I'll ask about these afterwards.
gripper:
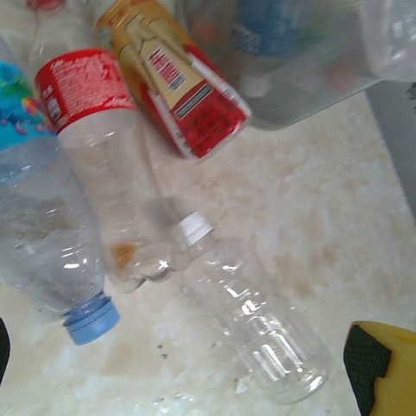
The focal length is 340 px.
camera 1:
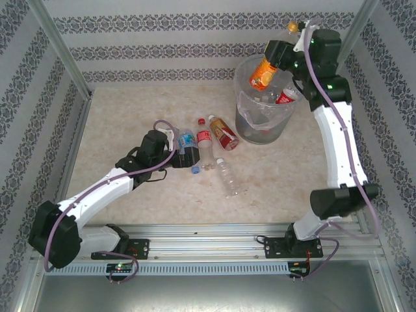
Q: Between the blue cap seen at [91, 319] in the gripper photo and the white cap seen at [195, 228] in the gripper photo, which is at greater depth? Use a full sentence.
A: Given the blue cap seen at [91, 319] in the gripper photo and the white cap seen at [195, 228] in the gripper photo, the farther one from the lens is the white cap.
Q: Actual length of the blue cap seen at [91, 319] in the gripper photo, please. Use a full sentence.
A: From one end to the other, the blue cap seen at [91, 319] in the gripper photo is roughly 0.030 meters.
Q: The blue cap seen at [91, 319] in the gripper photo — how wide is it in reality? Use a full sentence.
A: Measured across, the blue cap seen at [91, 319] in the gripper photo comes to 0.021 meters.
